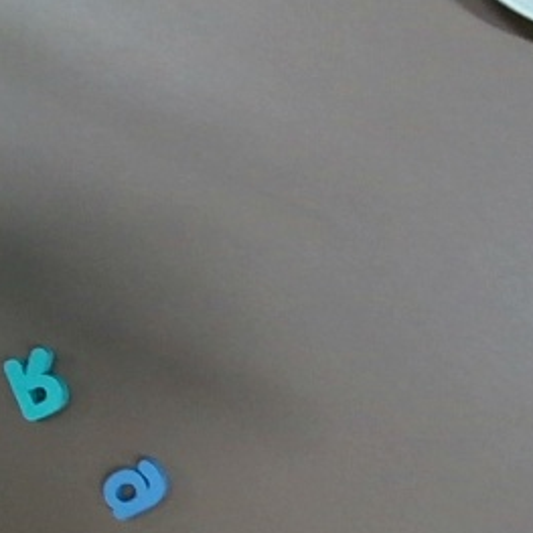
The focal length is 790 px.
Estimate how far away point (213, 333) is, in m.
0.405
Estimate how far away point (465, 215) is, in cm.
38.7
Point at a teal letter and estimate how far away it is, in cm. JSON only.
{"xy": [37, 384], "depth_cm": 40.9}
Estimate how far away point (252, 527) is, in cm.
40.9
